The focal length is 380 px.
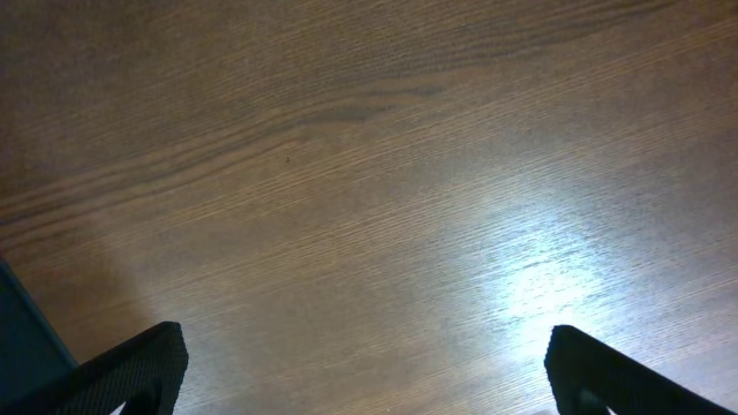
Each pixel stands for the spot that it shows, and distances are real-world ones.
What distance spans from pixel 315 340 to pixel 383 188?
138 millimetres

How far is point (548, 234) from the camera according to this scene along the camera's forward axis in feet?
0.959

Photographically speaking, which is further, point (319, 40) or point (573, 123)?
point (573, 123)

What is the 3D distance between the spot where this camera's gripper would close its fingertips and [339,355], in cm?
23.4

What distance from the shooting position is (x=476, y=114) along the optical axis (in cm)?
26.7

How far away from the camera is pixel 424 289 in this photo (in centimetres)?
29.9

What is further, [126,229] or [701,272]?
[701,272]

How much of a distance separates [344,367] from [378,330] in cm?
4.5

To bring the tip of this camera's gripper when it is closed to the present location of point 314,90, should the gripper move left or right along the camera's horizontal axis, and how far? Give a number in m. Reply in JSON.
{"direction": "left", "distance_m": 0.035}

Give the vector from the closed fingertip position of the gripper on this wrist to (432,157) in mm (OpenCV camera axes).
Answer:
(49, -70, 178)

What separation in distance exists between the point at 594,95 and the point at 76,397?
317 mm

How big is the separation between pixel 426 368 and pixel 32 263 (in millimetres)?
319

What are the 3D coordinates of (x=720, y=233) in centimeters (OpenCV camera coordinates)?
(28.6, 2.2, 29.9)

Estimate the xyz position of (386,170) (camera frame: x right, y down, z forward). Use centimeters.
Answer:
(1.5, -2.6, 27.4)

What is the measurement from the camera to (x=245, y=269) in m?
0.288

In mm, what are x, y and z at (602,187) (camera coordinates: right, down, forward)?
(182, -14, 285)

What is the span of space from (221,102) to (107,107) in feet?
0.257

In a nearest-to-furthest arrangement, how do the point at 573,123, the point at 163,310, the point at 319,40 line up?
the point at 319,40 → the point at 573,123 → the point at 163,310

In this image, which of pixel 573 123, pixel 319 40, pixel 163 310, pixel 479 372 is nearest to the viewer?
pixel 319 40

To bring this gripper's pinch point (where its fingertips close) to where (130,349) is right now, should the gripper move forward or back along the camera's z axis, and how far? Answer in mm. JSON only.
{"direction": "back", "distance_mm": 20}

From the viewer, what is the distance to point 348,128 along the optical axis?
10.45 inches

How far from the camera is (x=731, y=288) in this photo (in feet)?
1.025

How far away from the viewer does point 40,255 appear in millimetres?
278

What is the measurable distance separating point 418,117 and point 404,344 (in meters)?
0.184

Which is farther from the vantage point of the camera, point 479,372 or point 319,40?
point 479,372

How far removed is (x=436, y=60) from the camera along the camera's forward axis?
25.7 cm

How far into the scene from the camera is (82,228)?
0.901ft
